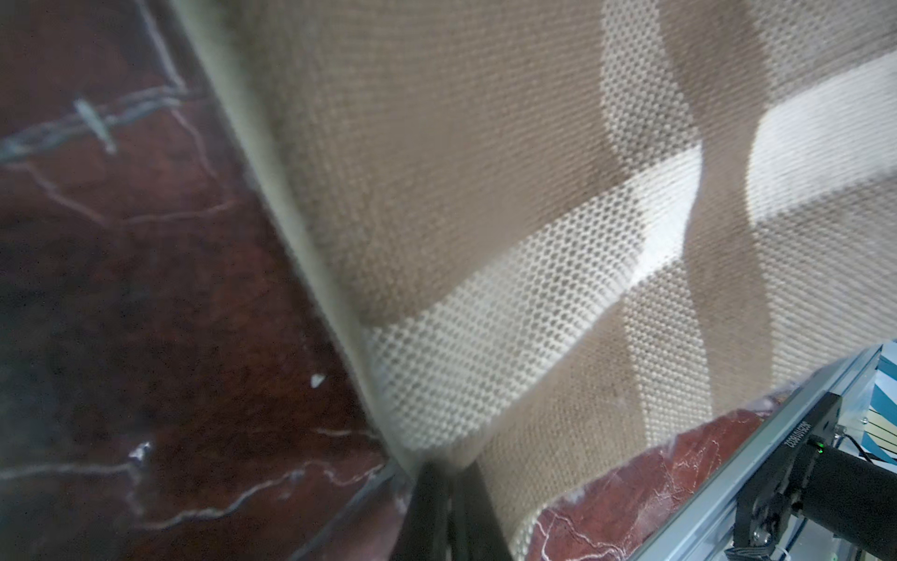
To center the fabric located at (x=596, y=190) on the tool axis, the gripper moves 3.8cm right and 7.1cm up.
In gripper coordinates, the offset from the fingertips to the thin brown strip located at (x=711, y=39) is 6.6cm right, 10.3cm up and 3.3cm forward.
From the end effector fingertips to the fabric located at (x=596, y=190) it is 8.3cm.
